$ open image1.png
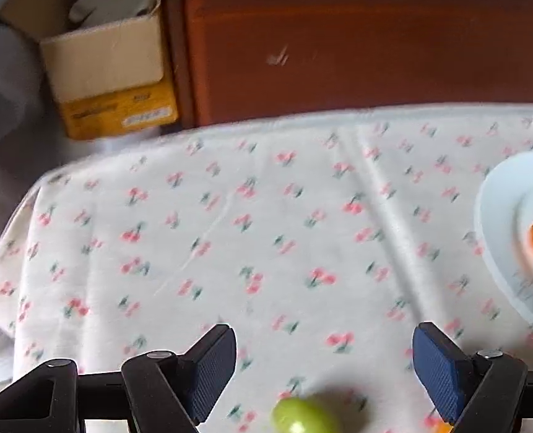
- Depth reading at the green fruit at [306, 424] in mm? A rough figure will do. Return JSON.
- {"value_mm": 197}
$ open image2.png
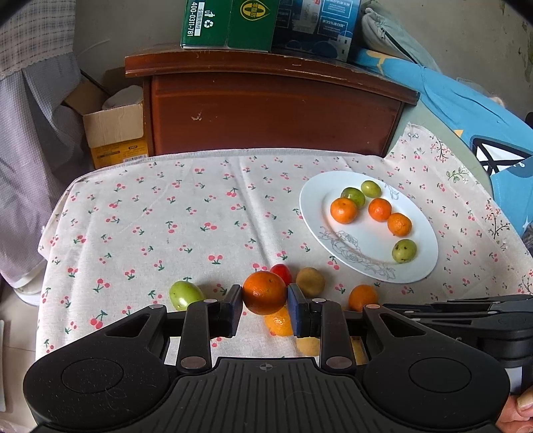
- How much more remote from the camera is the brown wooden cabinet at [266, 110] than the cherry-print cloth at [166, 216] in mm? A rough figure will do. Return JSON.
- {"value_mm": 69}
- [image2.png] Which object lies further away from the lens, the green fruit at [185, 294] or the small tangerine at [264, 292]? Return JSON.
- {"value": "green fruit"}
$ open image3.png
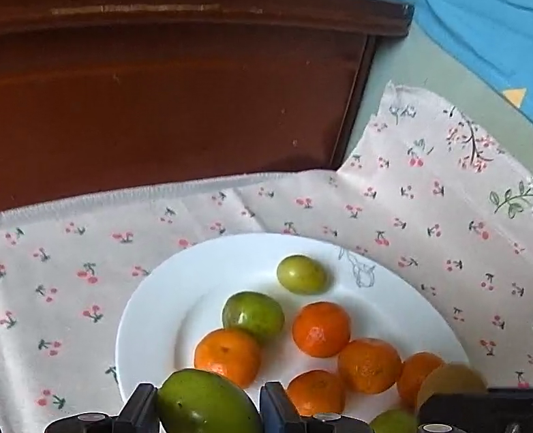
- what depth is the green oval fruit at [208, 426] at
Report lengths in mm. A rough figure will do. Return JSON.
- {"value_mm": 131}
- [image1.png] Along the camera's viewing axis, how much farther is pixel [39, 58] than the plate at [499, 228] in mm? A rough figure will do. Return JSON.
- {"value_mm": 129}
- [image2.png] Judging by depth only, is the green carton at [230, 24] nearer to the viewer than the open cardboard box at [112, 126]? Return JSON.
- {"value": true}
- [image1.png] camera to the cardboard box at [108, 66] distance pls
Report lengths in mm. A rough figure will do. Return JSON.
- {"value_mm": 432}
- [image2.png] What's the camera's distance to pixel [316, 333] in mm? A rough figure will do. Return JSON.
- {"value_mm": 102}
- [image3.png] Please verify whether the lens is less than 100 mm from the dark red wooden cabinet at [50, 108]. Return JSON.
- {"value": false}
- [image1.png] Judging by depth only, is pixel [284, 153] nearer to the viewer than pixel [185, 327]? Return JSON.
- {"value": false}
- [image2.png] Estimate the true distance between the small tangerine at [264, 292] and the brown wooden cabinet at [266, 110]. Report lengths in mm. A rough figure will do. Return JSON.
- {"value_mm": 292}
